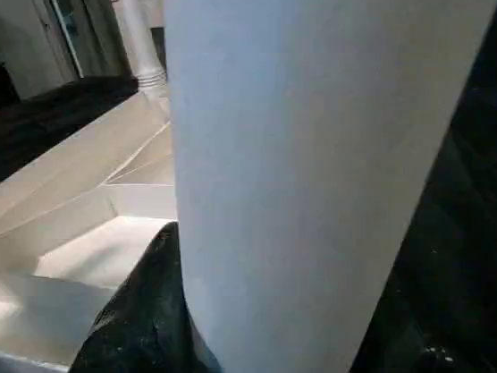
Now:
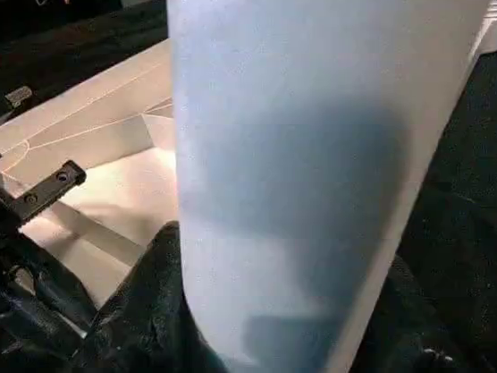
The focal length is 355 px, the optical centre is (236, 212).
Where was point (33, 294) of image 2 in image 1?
hidden
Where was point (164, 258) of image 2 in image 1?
on the gripper
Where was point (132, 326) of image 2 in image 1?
on the gripper
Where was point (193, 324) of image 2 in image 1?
on the gripper
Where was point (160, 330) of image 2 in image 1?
on the gripper
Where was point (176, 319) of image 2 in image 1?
on the gripper
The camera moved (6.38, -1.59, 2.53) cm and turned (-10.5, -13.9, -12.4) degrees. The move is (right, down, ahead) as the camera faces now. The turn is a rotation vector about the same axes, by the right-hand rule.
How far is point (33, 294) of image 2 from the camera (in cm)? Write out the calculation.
In image 1: hidden, so can't triangulate
Estimated depth ≈ 18.1 cm
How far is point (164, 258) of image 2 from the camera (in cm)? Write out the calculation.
In image 1: it moves with the camera, so can't triangulate
Estimated depth ≈ 7.7 cm
